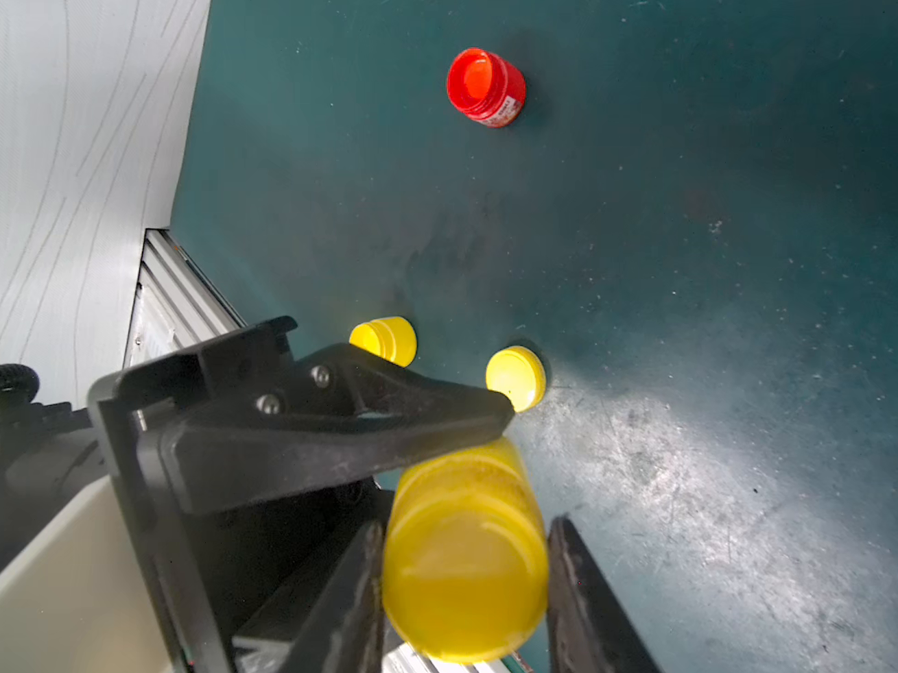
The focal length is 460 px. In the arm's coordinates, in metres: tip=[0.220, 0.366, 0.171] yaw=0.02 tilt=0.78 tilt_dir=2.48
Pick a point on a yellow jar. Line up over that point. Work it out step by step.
Yellow jar: pixel (464, 545)
Spot straight below the gripper: (457, 549)
Offset right in the picture ~ 0.007 m
Offset up in the picture ~ 0.007 m
Picture right, in the arm's axes = (cos(yaw), sin(yaw)) = (cos(0.02), sin(0.02)) = (1.000, 0.020)
Picture up, in the arm's axes = (-sin(yaw), cos(yaw)) = (-0.020, 1.000)
Move = offset right * picture right + offset up * picture up = 0.007 * (1.000, 0.020) + 0.007 * (-0.020, 1.000) = (0.007, 0.007) m
Target = tip + move = (0.220, 0.366) + (0.007, 0.007) = (0.227, 0.373) m
Distance to move = sqrt(0.007**2 + 0.007**2) = 0.010 m
Lined up already (within 0.02 m)? 0.010 < 0.02, so yes
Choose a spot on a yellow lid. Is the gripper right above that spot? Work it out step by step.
Yellow lid: pixel (514, 376)
Spot straight below the gripper: (457, 549)
Offset right in the picture ~ -0.075 m, after correcting for the viewing angle (in raw pixels, the point is right of the landing spot)
Offset up in the picture ~ 0.003 m
Picture right, in the arm's axes = (cos(yaw), sin(yaw)) = (cos(0.02), sin(0.02)) = (1.000, 0.020)
Picture up, in the arm's axes = (-sin(yaw), cos(yaw)) = (-0.020, 1.000)
Move = offset right * picture right + offset up * picture up = -0.075 * (1.000, 0.020) + 0.003 * (-0.020, 1.000) = (-0.075, 0.002) m
Target = tip + move = (0.220, 0.366) + (-0.075, 0.002) = (0.145, 0.368) m
Distance to move = sqrt((-0.075)**2 + 0.002**2) = 0.075 m
Lined up (within 0.02 m)? 0.075 >= 0.02, so no
